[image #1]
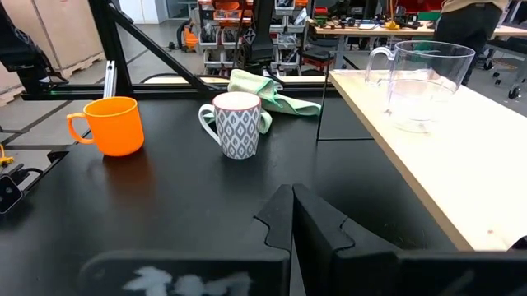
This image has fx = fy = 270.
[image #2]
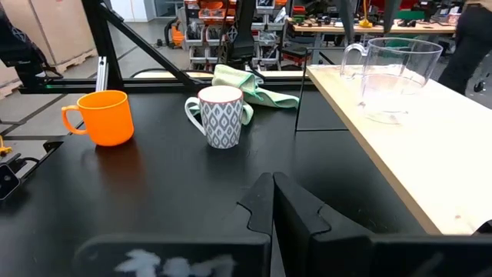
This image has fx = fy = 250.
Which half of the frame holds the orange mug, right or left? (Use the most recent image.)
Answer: left
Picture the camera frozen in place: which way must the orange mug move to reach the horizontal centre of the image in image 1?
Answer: right
